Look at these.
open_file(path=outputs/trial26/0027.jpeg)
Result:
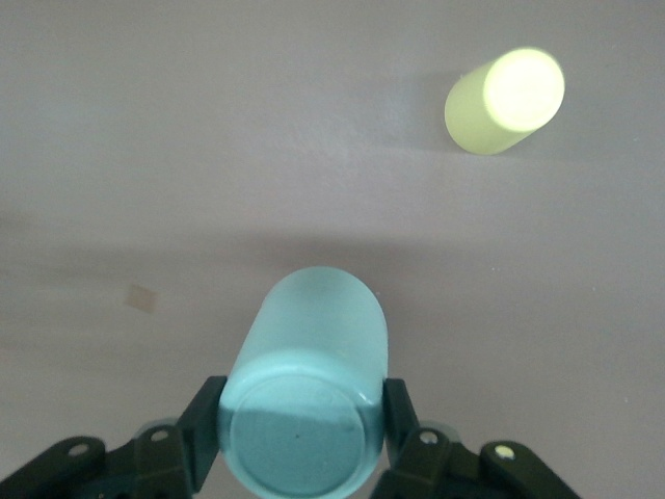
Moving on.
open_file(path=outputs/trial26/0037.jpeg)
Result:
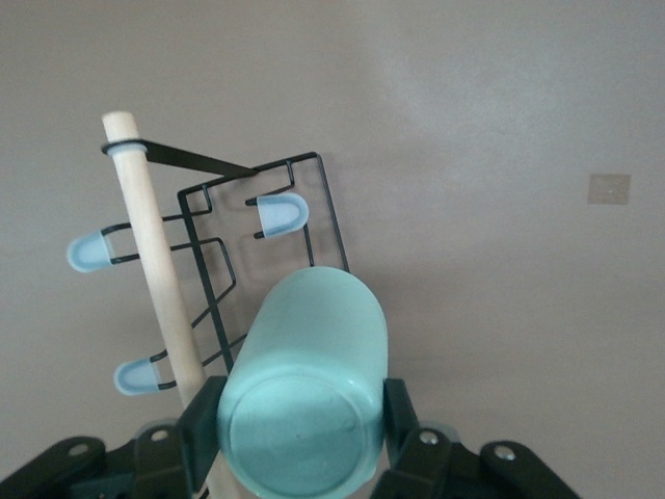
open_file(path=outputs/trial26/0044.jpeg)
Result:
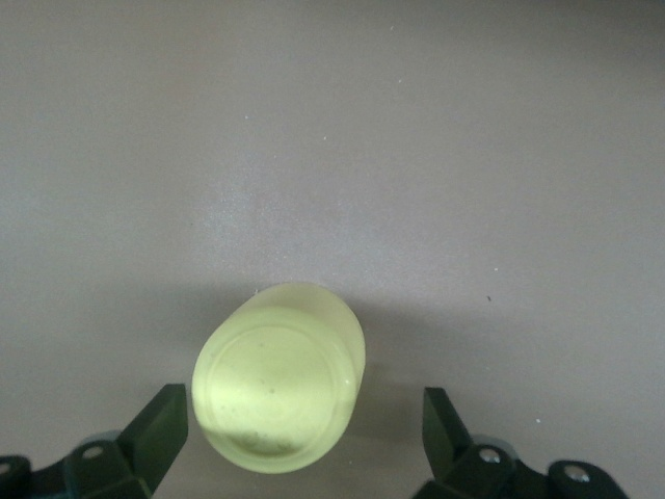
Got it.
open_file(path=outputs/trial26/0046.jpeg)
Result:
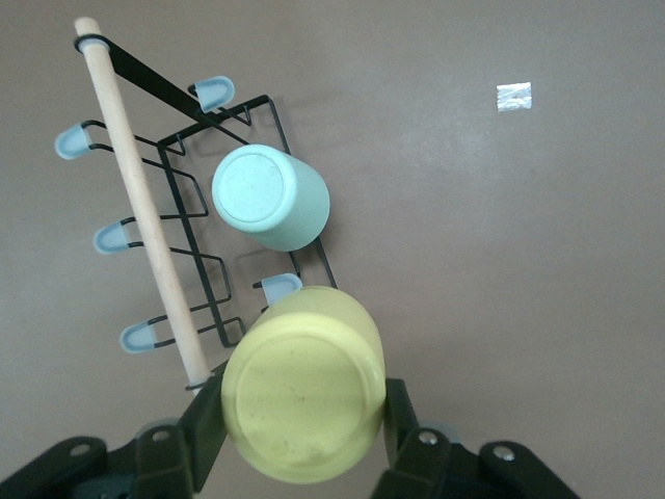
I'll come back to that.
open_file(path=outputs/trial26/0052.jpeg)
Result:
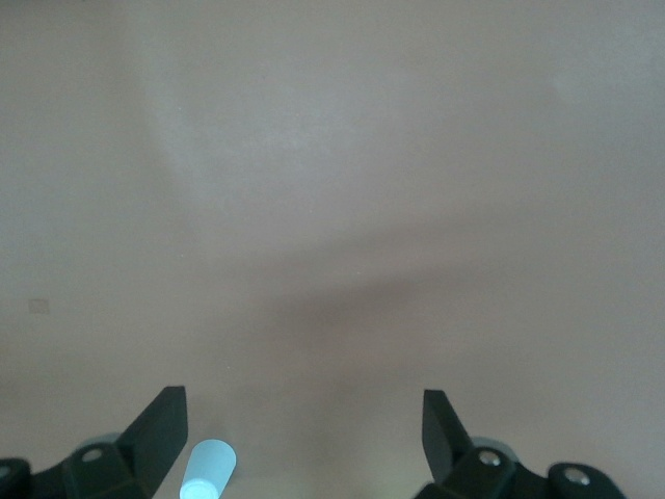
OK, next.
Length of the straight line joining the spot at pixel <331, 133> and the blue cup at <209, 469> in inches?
approximately 20.7 inches

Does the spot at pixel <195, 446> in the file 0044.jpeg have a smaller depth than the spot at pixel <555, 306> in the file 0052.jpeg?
yep

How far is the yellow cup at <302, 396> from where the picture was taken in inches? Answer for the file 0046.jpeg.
approximately 5.3 inches

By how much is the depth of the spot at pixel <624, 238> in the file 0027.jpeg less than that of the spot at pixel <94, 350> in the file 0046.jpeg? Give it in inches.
3.3 inches

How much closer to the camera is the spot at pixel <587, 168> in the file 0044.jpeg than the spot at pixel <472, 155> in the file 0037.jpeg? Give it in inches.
4.0 inches

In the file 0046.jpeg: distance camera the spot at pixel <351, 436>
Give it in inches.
approximately 5.3 inches

